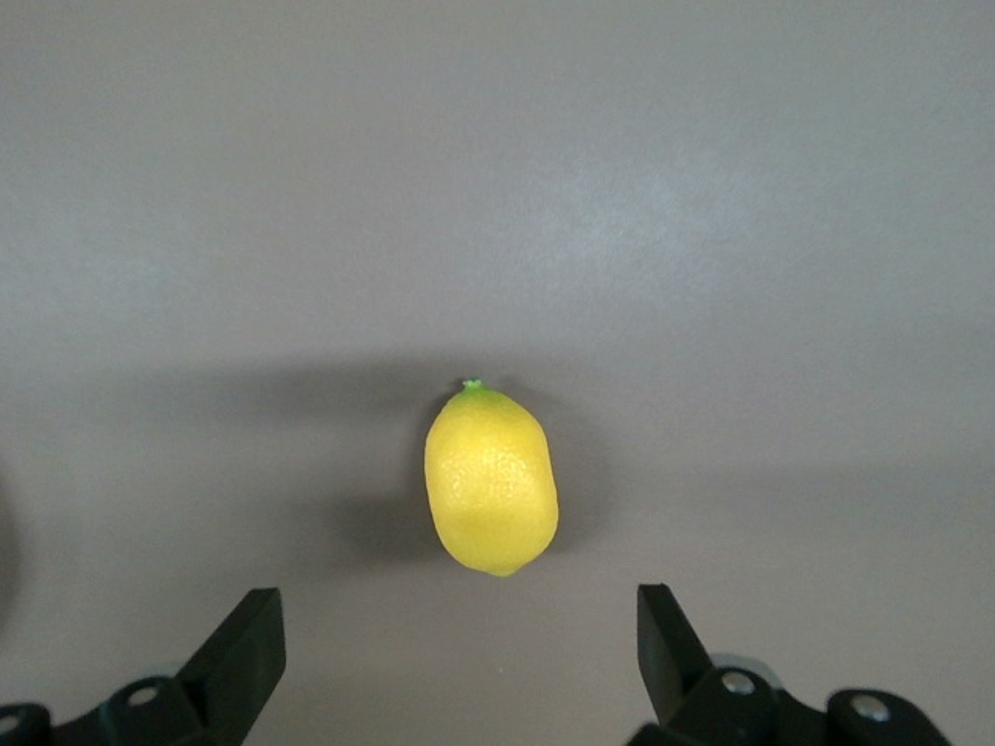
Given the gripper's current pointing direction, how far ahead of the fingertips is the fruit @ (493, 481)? Roughly 91 mm
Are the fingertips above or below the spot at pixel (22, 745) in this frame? Above
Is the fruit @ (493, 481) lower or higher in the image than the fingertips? Higher
